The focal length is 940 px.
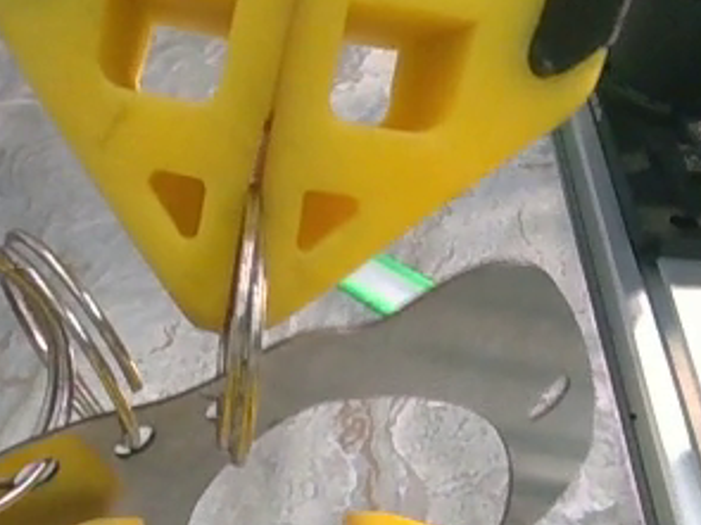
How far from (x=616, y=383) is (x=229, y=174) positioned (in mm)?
272

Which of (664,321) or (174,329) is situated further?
(664,321)

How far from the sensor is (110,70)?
3.01 inches

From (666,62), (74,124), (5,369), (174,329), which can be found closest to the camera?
(74,124)

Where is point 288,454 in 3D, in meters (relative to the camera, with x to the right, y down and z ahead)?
(-0.020, 0.059, 0.289)

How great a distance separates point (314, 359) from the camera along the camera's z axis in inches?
3.99

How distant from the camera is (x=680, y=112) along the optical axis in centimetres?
40.7

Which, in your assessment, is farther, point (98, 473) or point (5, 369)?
point (5, 369)

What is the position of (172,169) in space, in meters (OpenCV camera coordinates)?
(-0.015, -0.008, 0.078)

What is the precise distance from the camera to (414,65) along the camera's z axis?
0.09m

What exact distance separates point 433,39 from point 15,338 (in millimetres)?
261

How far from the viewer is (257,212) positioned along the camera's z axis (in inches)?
3.15

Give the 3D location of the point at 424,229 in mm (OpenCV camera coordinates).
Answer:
(27, -13, 365)

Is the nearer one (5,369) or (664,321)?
(5,369)

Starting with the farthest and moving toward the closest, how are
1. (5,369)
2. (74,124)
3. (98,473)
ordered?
(5,369)
(98,473)
(74,124)

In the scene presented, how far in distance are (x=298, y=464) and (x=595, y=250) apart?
15.2cm

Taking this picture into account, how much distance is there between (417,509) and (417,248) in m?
0.11

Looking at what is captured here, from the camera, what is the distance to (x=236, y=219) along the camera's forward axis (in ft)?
0.26

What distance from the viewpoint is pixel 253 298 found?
3.23 inches

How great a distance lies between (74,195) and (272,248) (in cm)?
29.4

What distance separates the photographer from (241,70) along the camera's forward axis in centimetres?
7.5

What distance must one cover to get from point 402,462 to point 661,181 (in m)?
0.17

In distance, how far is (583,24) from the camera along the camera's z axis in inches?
2.94
